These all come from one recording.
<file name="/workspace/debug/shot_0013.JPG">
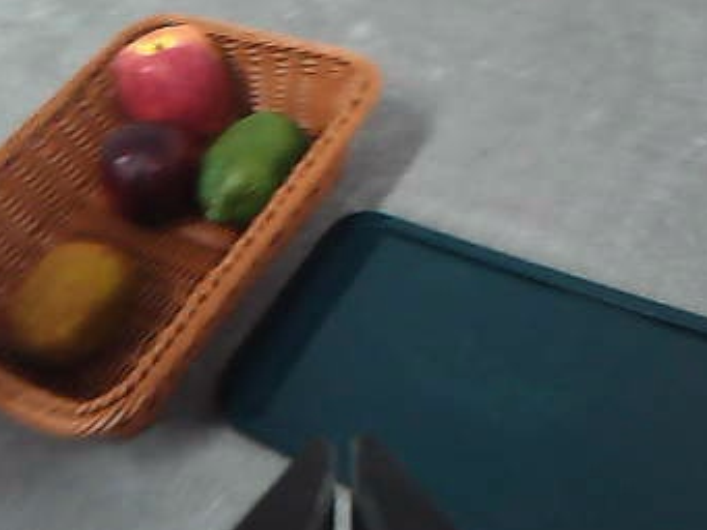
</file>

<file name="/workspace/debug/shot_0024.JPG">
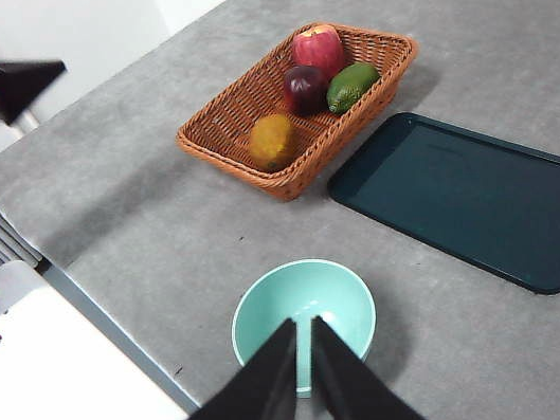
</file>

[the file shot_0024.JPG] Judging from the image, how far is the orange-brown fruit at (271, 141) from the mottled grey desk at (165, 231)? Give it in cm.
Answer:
Estimated: 16.7 cm.
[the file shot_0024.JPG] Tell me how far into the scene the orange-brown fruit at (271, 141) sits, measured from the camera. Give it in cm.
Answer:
Somewhere near 55.3 cm.
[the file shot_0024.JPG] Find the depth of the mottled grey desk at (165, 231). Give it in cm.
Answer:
57.8 cm or so.
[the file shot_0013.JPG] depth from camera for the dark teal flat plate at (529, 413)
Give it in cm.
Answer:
I'd estimate 46.2 cm.
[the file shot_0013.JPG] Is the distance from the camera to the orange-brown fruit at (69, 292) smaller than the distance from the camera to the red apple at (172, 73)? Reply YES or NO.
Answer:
YES.
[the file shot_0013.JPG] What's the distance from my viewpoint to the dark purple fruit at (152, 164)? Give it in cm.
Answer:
The camera is 53.0 cm from the dark purple fruit at (152, 164).
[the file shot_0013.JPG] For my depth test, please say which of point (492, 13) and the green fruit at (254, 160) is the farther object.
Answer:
I think point (492, 13).
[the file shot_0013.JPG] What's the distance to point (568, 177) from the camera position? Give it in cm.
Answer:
Looks like 56.7 cm.
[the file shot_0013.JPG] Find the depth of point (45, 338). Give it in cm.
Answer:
About 48.3 cm.
